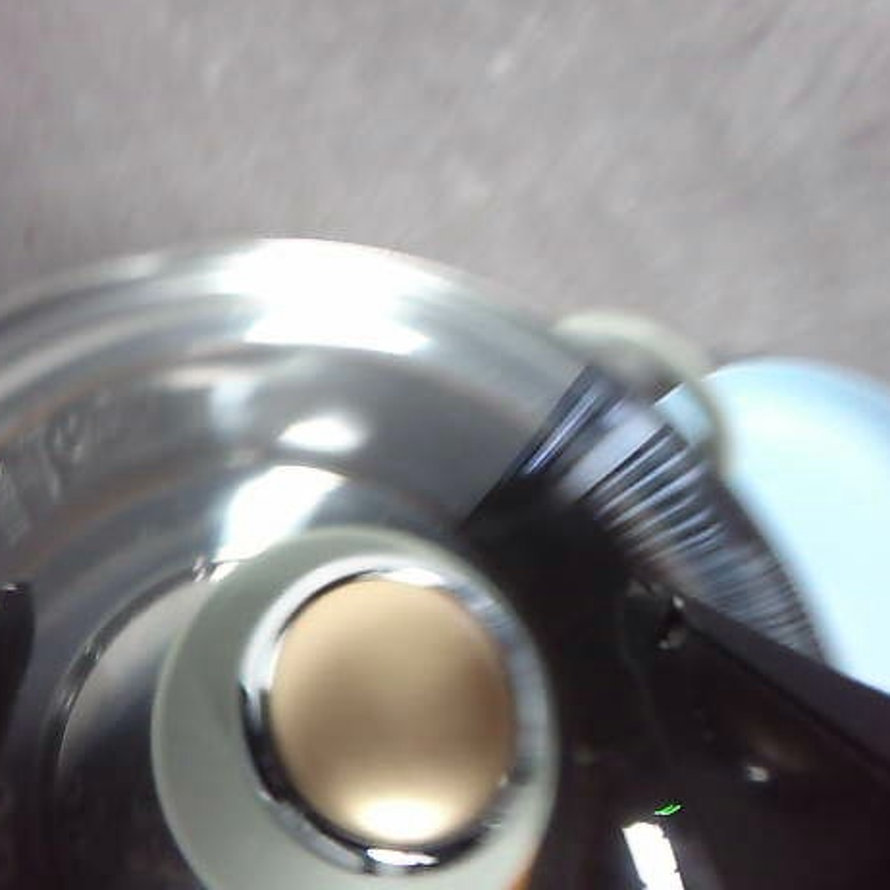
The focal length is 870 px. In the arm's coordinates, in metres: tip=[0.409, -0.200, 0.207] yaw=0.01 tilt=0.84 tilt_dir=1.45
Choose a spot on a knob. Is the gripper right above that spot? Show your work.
Knob: pixel (365, 706)
Going straight down, the gripper lands at: (323, 618)
Offset right in the image ≈ 0.007 m
Offset up in the image ≈ -0.013 m
Image right, in the arm's axes = (cos(yaw), sin(yaw)) = (cos(0.01), sin(0.01)) = (1.000, 0.010)
Image up, in the arm's axes = (-sin(yaw), cos(yaw)) = (-0.010, 1.000)
Move = offset right × image right + offset up × image up = 0.007 × (1.000, 0.010) + (-0.013) × (-0.010, 1.000) = (0.007, -0.013) m
Target = tip + move = (0.409, -0.200) + (0.007, -0.013) = (0.416, -0.213) m
Distance to move = √(0.007² + (-0.013)²) = 0.015 m
Lined up (within 0.02 m)? 0.015 < 0.02, so yes
